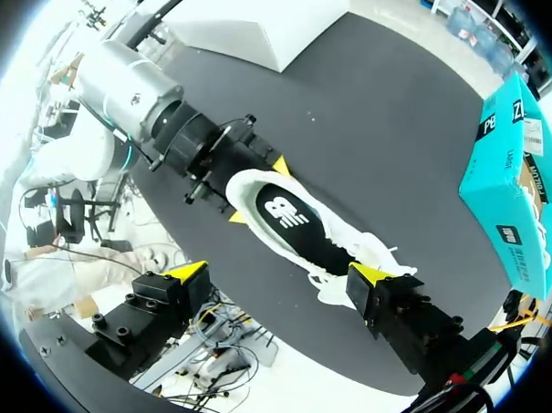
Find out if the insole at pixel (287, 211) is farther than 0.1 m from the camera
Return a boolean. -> True
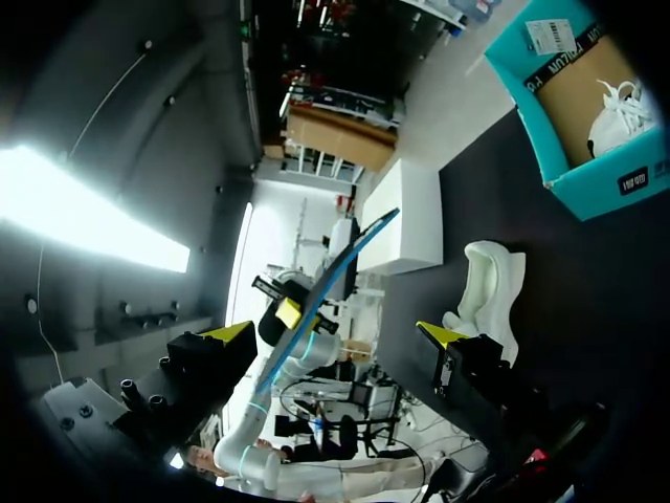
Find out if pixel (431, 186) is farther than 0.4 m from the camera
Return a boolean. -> True
